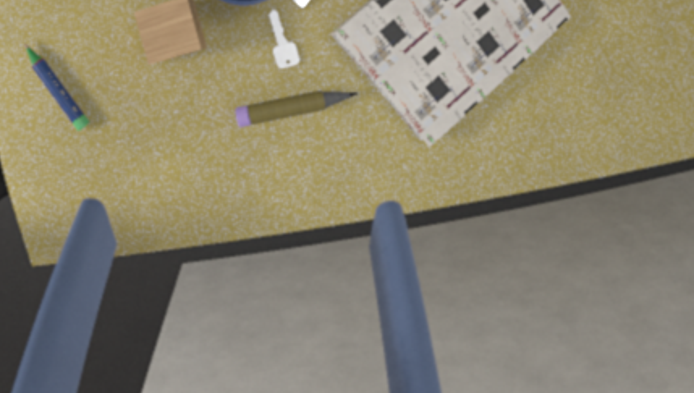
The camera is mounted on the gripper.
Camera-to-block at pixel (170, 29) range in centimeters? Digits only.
35.2
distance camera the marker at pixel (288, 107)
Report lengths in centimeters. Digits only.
41.3
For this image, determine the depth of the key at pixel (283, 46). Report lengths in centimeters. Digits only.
41.0
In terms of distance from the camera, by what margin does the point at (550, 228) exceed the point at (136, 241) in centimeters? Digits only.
70.7
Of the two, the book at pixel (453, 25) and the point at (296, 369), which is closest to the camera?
book at pixel (453, 25)
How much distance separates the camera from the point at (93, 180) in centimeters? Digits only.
42.1
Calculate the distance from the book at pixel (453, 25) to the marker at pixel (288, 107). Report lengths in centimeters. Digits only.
16.0
